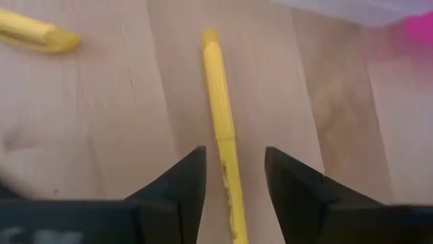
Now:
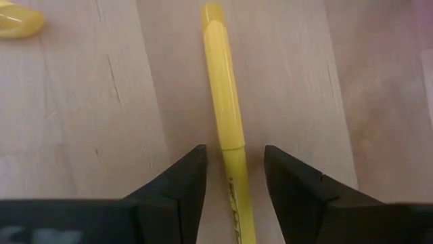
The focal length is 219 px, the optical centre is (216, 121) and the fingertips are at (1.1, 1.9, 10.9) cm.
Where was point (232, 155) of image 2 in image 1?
[225, 144]
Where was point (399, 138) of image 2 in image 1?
[354, 132]
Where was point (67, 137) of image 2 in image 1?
[94, 130]
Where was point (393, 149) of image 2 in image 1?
[350, 140]
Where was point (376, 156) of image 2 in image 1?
[338, 146]
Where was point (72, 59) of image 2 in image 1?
[99, 70]
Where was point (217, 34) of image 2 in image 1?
[214, 52]
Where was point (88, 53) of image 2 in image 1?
[112, 66]
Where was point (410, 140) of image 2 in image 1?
[363, 134]
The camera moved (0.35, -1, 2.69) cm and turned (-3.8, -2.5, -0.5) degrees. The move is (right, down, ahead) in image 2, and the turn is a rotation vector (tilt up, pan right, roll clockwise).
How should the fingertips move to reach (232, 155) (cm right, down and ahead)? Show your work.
Match in image 1: (225, 144)
Lens distortion: small
Corrected for the turn = (225, 144) rotated by (3.8, 2.5, 0.5) degrees = (234, 130)
Shift in y = 130 - 155 = -25 px
Pixels from centre = 130 - 121 = 9 px
Depth = (focal length × move down - pixels from centre × move ahead) / shift = (219 × (-1) - 9 × 2.69) / (-25) = (-219 - 24.21) / (-25) = -243.21 / (-25) = 9.7 cm
Right of the camera = (x - centre x) × depth / focal length = (232 - 216) × 9.7 / 219 = 0.7 cm
Down from the camera = (y - centre y) × depth / focal length = (155 - 121) × 9.7 / 219 = 1.5 cm
Offset = (right, down, depth) - fingertips = (0.7, 1.5, 9.7) - (1.1, 1.9, 10.9) = (-0.4, -0.4, -1.2) cm
Would the fingertips close on that exact spot? yes
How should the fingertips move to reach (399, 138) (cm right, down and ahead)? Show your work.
Match in image 1: (354, 132)
Lens distortion: small
Corrected for the turn = (354, 132) rotated by (3.8, 2.5, 0.5) degrees = (367, 119)
Shift in x = 367 - 399 = -32 px
Pixels from centre = 367 - 216 = 151 px
Depth = (focal length × move right - pixels from centre × move ahead) / shift = (219 × 0.35 - 151 × 2.69) / (-32) = (76.65 - 406.19) / (-32) = -329.54 / (-32) = 10.3 cm
Right of the camera = (x - centre x) × depth / focal length = (399 - 216) × 10.3 / 219 = 8.6 cm
Down from the camera = (y - centre y) × depth / focal length = (138 - 121) × 10.3 / 219 = 0.8 cm
Offset = (right, down, depth) - fingertips = (8.6, 0.8, 10.3) - (1.1, 1.9, 10.9) = (7.5, -1.1, -0.6) cm
Would the fingertips close on that exact spot? no
